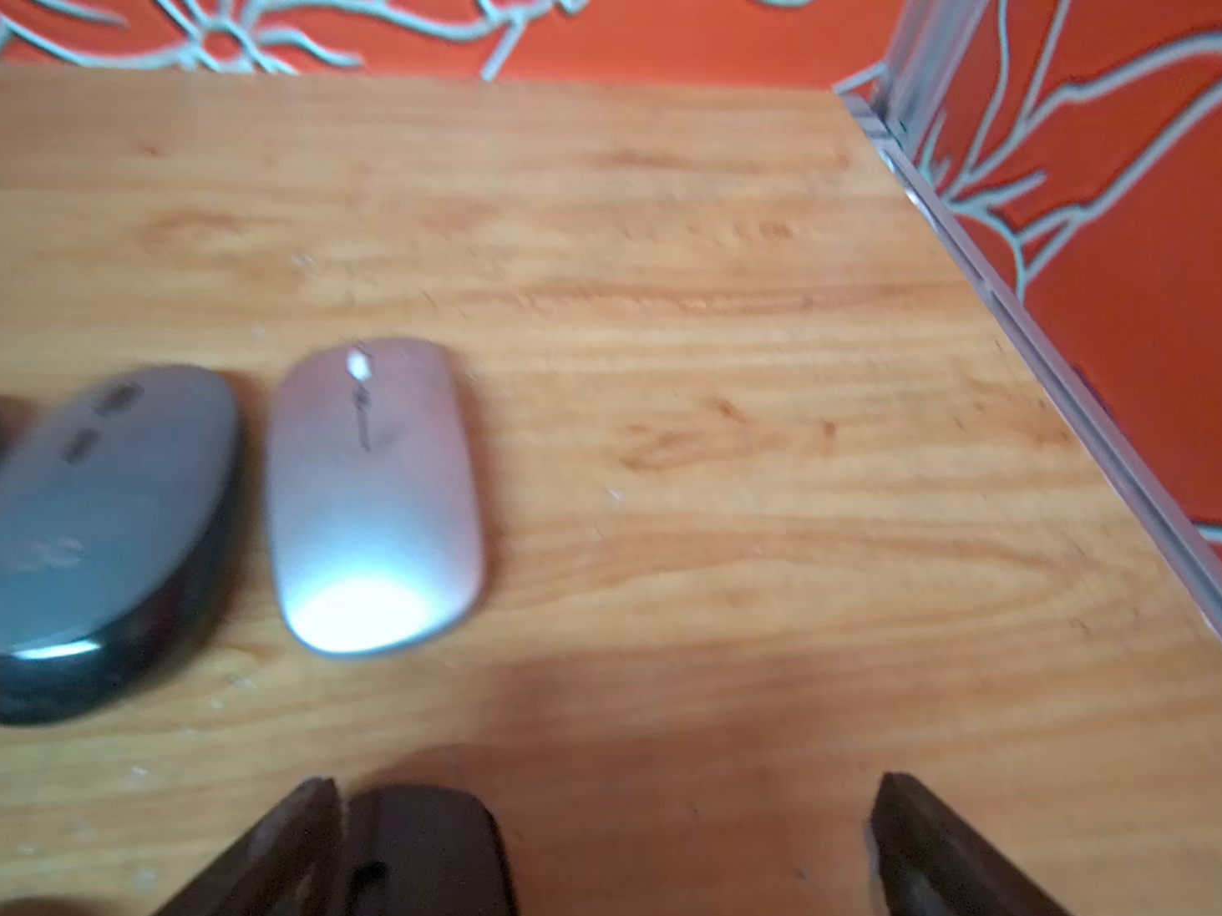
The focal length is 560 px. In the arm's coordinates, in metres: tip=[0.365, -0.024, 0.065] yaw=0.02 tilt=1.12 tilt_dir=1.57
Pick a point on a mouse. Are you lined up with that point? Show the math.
Mouse: pixel (377, 551)
Going straight down, the gripper lands at: (602, 854)
Offset right in the picture ~ -0.062 m
Offset up in the picture ~ 0.061 m
Picture right, in the arm's axes = (cos(yaw), sin(yaw)) = (cos(0.02), sin(0.02)) = (1.000, 0.020)
Picture up, in the arm's axes = (-sin(yaw), cos(yaw)) = (-0.020, 1.000)
Move = offset right * picture right + offset up * picture up = -0.062 * (1.000, 0.020) + 0.061 * (-0.020, 1.000) = (-0.063, 0.060) m
Target = tip + move = (0.365, -0.024) + (-0.063, 0.060) = (0.302, 0.036) m
Length of the move = sqrt((-0.063)**2 + 0.060**2) = 0.087 m
Lined up (within 0.02 m)? 0.087 >= 0.02, so no
